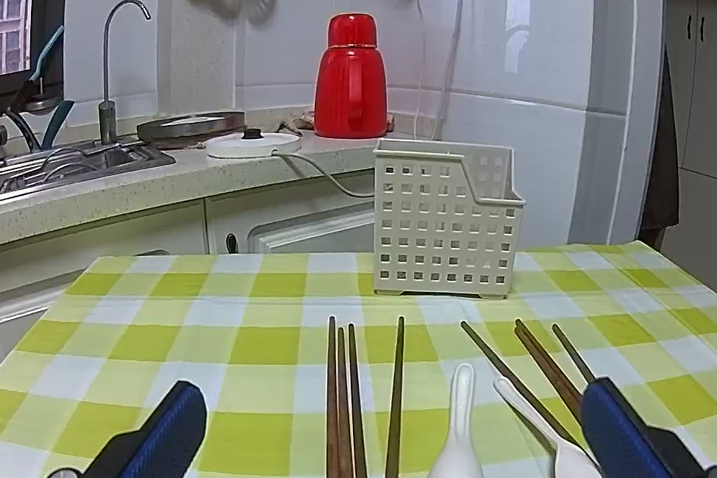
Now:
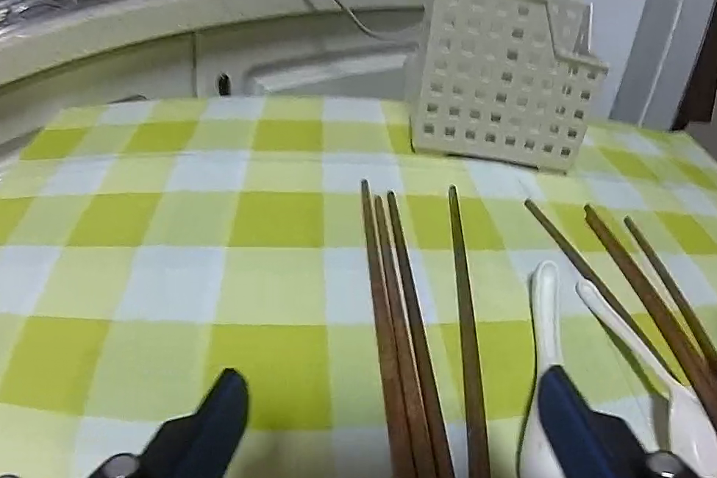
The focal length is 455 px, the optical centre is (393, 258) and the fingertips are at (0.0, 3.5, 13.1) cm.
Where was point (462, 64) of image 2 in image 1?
[403, 220]
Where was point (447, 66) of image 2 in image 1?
[392, 223]
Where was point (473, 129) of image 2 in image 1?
[420, 270]
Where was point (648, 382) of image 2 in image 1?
[550, 447]
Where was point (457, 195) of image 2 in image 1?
[404, 323]
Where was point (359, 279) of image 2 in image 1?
[319, 383]
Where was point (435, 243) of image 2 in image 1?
[381, 359]
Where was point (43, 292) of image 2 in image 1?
[89, 387]
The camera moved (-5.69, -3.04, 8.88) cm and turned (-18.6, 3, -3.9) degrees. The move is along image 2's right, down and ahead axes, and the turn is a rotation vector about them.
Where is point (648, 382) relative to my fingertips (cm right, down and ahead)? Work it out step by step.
In image 1: (550, 447)
Lens distortion: too large to triangulate
Depth by eye ≈ 21.5 cm
Right of the camera ≈ 14.0 cm
Down from the camera ≈ 6.8 cm
From the fingertips = (right, down, depth) - fingertips = (14.0, 6.8, 21.5) - (0.0, 3.5, 13.1) = (14.0, 3.3, 8.4) cm
Between the fingers? no
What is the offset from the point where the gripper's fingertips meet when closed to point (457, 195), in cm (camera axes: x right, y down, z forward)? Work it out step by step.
In image 1: (404, 323)
Lens distortion: small
Corrected for the turn = (404, 323) rotated by (18.6, -3, 3.9) degrees = (381, 174)
Shift in x = 381 - 457 = -76 px
Pixels from centre = 381 - 393 = -12 px
Depth = (focal length · move right - pixels from centre · move ahead) / shift = (455 · (-5.69) - (-12) · 8.88) / (-76) = (-2588.95 - (-106.56)) / (-76) = -2482.39 / (-76) = 32.7 cm
Right of the camera = (x - centre x) · depth / focal length = (457 - 393) · 32.7 / 455 = 4.6 cm
Down from the camera = (y - centre y) · depth / focal length = (195 - 258) · 32.7 / 455 = -4.5 cm
From the fingertips = (right, down, depth) - fingertips = (4.6, -4.5, 32.7) - (0.0, 3.5, 13.1) = (4.6, -8.0, 19.6) cm
Between the fingers? no
